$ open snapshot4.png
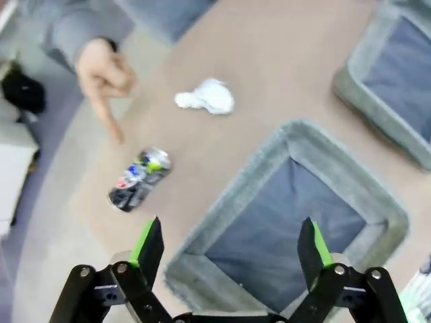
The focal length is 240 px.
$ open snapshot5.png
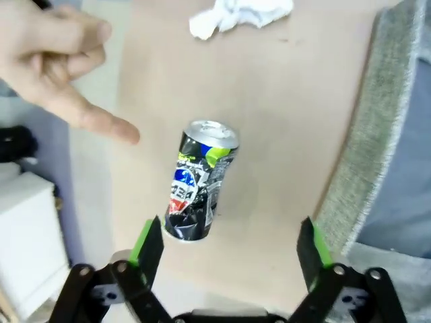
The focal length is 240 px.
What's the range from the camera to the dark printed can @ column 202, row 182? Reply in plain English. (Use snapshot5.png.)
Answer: I'd say 21.5 centimeters.
